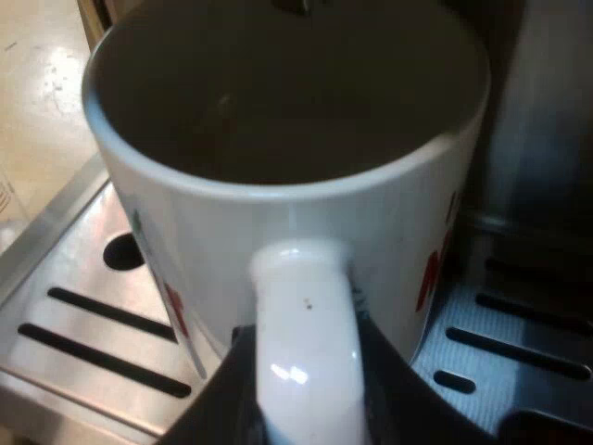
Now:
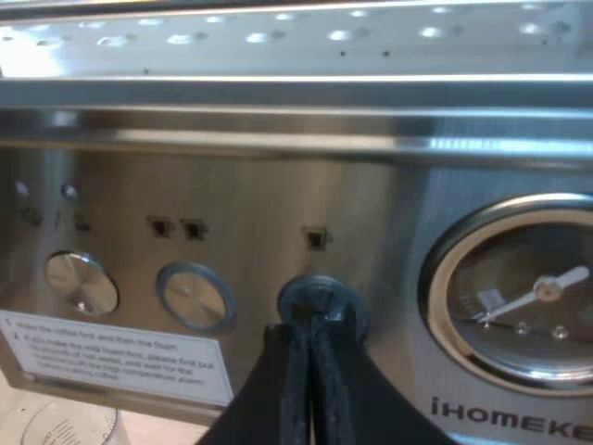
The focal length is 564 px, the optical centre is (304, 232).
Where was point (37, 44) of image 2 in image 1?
out of view
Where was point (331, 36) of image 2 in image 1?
out of view
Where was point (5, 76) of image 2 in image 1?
out of view
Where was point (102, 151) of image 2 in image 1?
out of view
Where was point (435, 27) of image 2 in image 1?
out of view
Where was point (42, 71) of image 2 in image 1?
out of view
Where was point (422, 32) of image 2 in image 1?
out of view
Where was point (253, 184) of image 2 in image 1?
out of view
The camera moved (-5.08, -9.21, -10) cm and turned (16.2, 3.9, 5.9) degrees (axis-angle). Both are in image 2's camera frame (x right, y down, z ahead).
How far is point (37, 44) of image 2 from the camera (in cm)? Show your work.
In image 1: out of view, so can't triangulate
Depth: about 12.4 cm
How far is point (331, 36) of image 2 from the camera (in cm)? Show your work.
In image 1: out of view, so can't triangulate
Depth: about 10.5 cm
